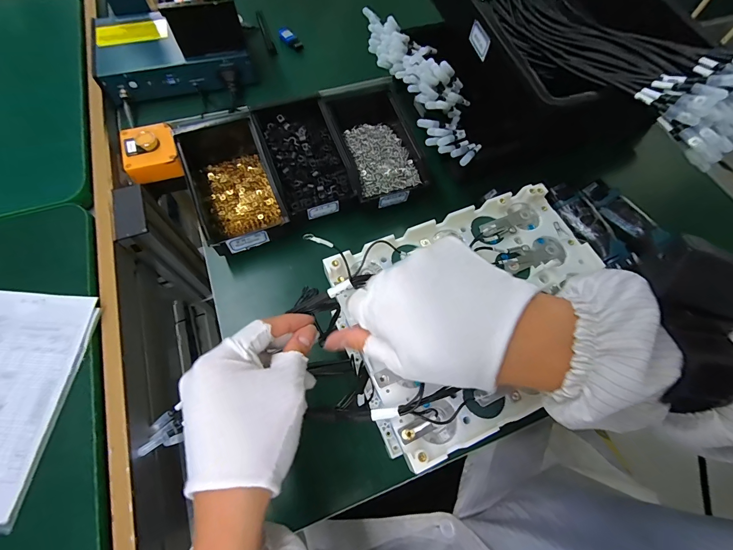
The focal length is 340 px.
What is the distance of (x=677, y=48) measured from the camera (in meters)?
0.400

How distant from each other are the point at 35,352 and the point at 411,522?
458 mm

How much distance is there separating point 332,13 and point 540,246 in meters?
1.022

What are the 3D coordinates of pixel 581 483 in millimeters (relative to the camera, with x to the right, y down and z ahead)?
(225, 218, 355)

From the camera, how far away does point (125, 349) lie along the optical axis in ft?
1.239

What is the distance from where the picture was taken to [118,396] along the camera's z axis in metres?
0.348

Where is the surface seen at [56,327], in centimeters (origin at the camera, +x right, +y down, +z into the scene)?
(-33.3, 5.6, 36.4)

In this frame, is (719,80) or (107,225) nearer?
(719,80)

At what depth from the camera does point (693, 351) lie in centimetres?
18.1

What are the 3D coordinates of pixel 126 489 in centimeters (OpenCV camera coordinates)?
(-22.2, 19.8, 31.5)

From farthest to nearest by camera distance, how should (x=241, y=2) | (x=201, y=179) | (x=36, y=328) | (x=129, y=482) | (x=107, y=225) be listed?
(x=241, y=2)
(x=201, y=179)
(x=107, y=225)
(x=36, y=328)
(x=129, y=482)

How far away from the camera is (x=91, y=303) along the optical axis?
1.224 feet

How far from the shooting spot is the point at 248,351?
230 mm

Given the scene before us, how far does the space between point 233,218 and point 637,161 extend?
67.4 cm

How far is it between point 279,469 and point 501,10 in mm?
693

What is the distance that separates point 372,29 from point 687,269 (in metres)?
0.495

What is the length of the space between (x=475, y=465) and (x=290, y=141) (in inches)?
19.60

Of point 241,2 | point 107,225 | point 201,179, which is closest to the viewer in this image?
point 107,225

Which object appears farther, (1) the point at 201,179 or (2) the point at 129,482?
(1) the point at 201,179

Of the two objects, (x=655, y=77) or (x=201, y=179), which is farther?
(x=201, y=179)

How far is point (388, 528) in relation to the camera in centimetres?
41.9

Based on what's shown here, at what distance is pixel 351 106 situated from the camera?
52.1cm

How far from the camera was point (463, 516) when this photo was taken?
0.400 meters
